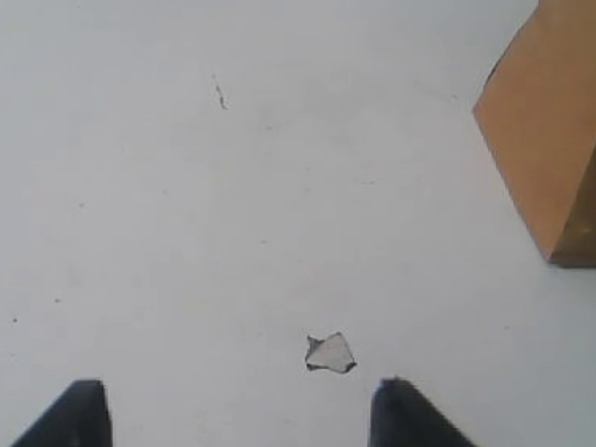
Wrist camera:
how much farther the spot at (x=290, y=185) is than the spot at (x=545, y=369): 3.6 inches
estimated depth of the spot at (x=491, y=392): 13.3 inches
the spot at (x=569, y=252) or the spot at (x=320, y=85) nearer camera: the spot at (x=569, y=252)
depth at the spot at (x=18, y=209): 15.8 inches
the spot at (x=325, y=272) distance from viewpoint: 15.2 inches
